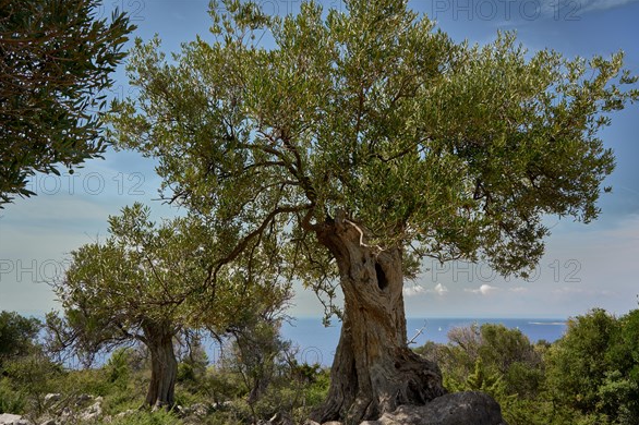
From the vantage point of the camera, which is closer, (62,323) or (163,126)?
(163,126)

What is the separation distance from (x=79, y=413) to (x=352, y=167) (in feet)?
43.9

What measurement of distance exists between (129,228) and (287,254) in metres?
5.02

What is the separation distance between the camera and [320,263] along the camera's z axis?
1551 centimetres

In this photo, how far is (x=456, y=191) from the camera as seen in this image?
347 inches

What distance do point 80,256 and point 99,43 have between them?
9.30m

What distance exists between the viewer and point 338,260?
1257 cm

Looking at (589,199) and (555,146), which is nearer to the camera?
(555,146)

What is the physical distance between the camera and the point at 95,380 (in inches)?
1027

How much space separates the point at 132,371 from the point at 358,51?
27.8 meters

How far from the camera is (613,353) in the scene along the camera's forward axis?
1595 centimetres

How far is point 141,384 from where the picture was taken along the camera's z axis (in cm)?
2780

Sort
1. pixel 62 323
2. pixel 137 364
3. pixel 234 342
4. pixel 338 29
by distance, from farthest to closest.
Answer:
pixel 137 364 → pixel 234 342 → pixel 62 323 → pixel 338 29

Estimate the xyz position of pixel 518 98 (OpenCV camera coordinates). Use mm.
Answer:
(4648, -2663, 11480)

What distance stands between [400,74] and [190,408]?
61.4 feet

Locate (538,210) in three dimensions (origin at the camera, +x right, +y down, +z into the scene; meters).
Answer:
(6.28, -0.05, 14.11)

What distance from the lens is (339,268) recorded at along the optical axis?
12519 millimetres

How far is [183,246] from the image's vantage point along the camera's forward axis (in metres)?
11.6

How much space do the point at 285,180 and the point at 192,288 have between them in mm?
3482

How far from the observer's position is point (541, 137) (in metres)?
10.7

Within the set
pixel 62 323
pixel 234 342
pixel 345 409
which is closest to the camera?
pixel 345 409

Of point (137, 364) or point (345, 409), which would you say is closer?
point (345, 409)

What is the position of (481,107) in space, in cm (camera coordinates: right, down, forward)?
(324, -210, 983)
